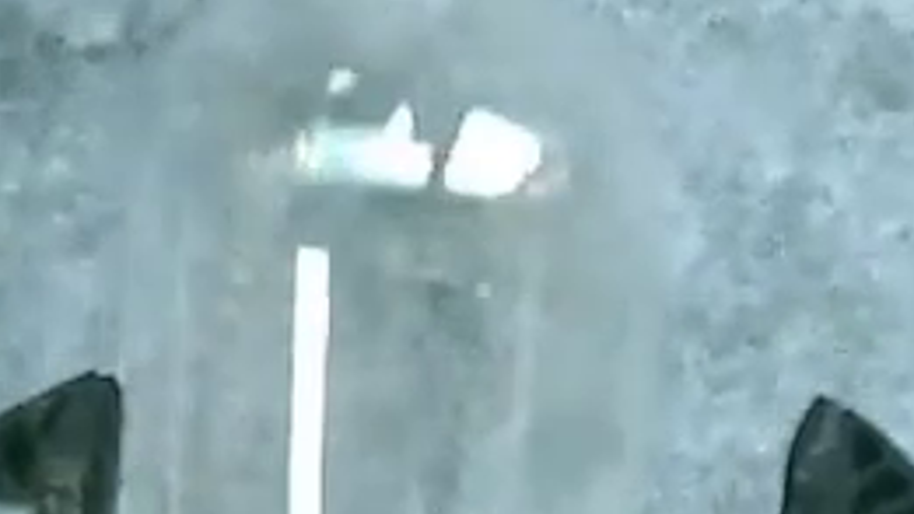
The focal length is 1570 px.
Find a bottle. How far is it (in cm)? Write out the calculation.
Pixel: (393, 302)
Opposite edges: (124, 336), (652, 363)
Apparent size = √((652 − 124)² + (363 − 336)²) = 529 px
True size ≈ 5.0 cm
Depth = focal length × true size ÷ apparent size = 1570 × 5.0 ÷ 529 = 14.8 cm
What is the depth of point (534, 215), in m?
0.139
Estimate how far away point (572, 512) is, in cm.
14.9
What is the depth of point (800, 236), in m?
0.147
